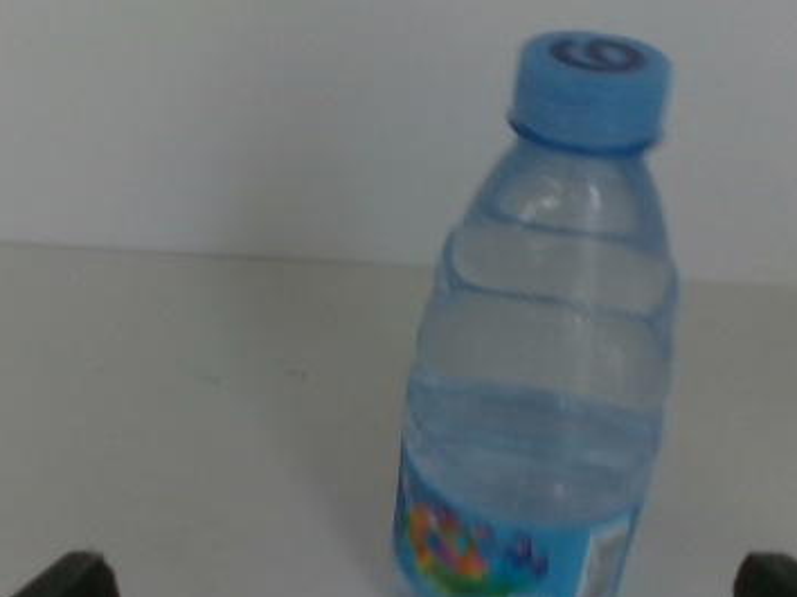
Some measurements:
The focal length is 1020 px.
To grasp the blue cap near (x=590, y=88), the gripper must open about 1.2 inches.
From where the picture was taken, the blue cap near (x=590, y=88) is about 7.8 inches away.
